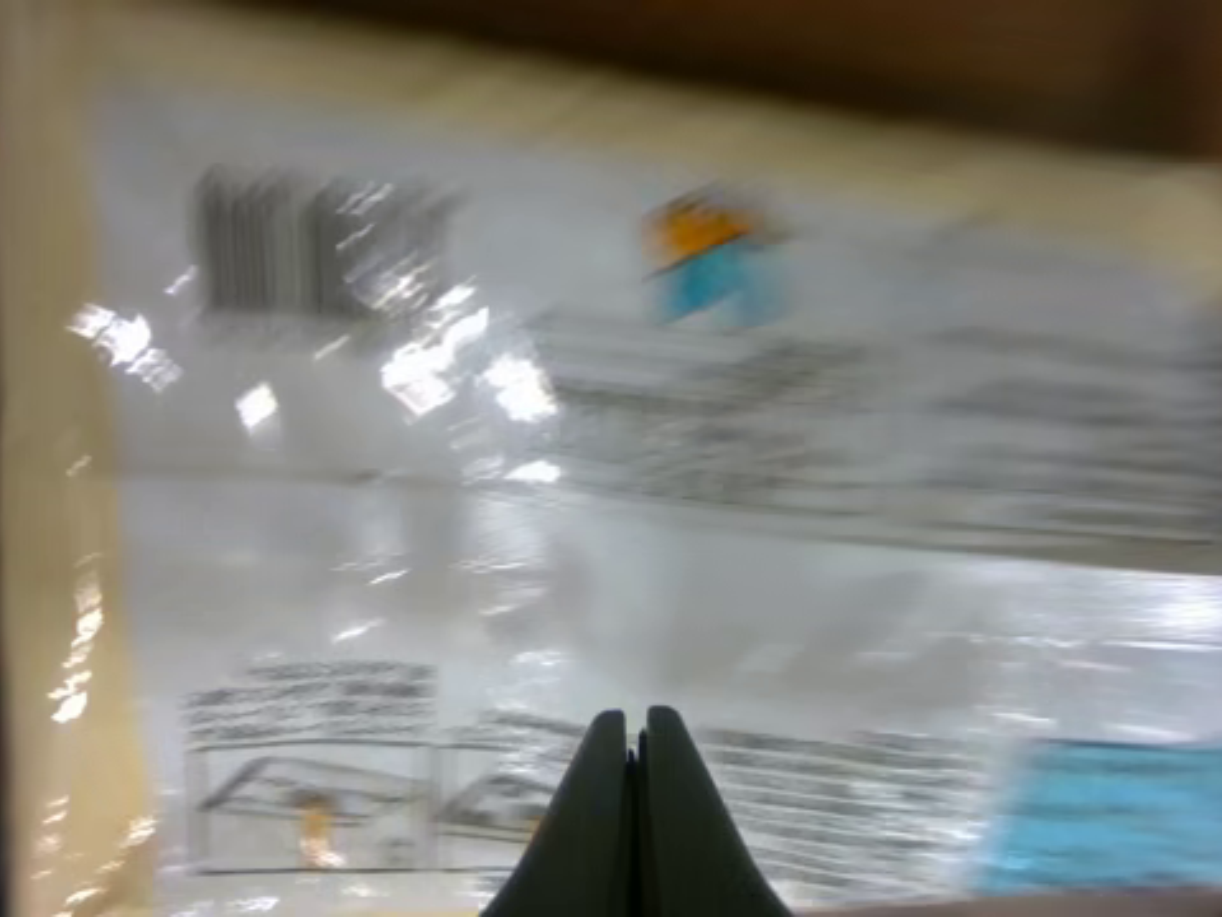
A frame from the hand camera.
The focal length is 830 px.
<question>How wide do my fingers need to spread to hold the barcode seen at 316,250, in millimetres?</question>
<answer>About 18 millimetres, judging by the image.</answer>
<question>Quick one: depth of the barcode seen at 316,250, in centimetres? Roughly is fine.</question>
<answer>Roughly 12 centimetres.</answer>
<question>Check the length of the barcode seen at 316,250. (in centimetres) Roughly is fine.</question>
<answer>3 centimetres end to end.</answer>
